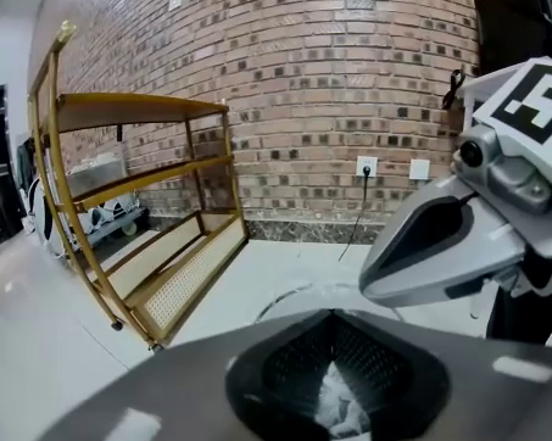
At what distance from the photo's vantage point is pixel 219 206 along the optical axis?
3.478ft

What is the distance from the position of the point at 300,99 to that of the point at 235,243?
705 mm

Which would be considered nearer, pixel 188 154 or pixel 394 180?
pixel 394 180

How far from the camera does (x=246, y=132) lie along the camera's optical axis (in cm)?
83.8

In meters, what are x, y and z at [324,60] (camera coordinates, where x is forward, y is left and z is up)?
(0.597, -0.158, 0.658)

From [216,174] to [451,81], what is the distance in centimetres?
113.4

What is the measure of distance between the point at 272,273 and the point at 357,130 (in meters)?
0.700

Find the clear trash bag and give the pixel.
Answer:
(336,398)

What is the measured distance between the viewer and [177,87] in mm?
862

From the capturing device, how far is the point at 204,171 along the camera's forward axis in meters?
1.001

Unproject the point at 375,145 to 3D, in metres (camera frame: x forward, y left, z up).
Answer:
(0.663, -0.405, 0.324)

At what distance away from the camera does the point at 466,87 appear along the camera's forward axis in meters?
0.326

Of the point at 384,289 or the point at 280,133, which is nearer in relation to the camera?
the point at 384,289

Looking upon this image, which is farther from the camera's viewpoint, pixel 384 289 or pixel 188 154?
pixel 188 154

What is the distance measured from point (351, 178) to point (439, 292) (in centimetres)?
76.2

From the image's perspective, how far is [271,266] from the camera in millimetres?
817

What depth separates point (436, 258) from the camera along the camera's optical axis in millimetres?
78

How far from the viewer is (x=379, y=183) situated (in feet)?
2.362
